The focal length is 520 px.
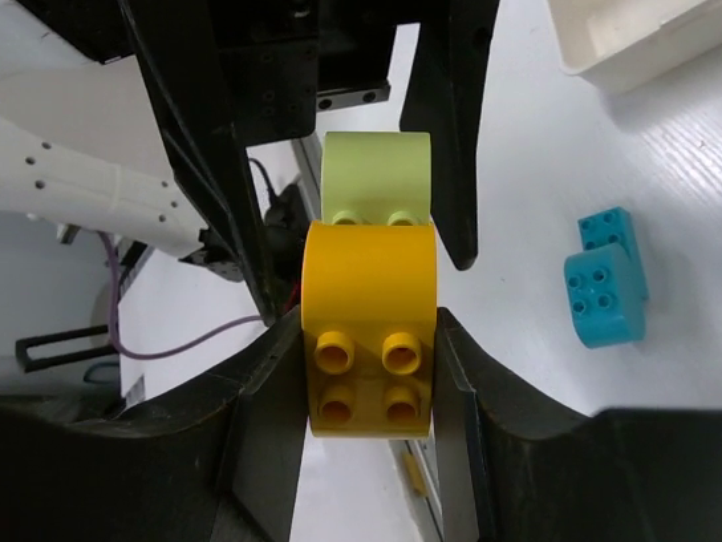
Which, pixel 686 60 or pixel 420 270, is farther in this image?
pixel 686 60

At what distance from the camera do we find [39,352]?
149.9 cm

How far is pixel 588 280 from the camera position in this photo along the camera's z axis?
31.5cm

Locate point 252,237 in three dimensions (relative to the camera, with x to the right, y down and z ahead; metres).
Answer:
(-0.034, -0.011, 0.168)

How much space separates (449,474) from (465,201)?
0.362ft

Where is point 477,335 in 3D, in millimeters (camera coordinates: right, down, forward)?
(99, 54, 439)

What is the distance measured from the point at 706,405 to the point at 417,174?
27.2 centimetres

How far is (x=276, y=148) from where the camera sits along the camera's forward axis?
73.1 centimetres

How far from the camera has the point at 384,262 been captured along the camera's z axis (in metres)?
0.124

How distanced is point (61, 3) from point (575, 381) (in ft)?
1.229

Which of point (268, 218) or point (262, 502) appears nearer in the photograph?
point (262, 502)

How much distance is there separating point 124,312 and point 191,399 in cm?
109.4

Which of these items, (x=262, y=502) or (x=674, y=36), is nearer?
(x=262, y=502)

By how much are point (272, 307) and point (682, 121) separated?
1.055 ft

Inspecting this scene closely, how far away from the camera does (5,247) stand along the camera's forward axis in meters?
2.297

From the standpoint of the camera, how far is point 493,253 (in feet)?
1.444

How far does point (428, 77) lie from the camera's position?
0.183 metres

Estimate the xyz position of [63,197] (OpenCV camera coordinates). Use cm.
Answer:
(-24.2, -6.0, 43.4)

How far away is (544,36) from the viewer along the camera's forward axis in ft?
1.429

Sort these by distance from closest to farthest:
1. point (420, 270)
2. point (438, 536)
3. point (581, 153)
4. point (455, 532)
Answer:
point (455, 532), point (420, 270), point (581, 153), point (438, 536)

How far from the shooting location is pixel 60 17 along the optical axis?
239mm

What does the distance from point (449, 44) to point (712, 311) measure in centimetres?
25.9

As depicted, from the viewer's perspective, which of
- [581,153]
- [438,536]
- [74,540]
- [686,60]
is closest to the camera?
[74,540]
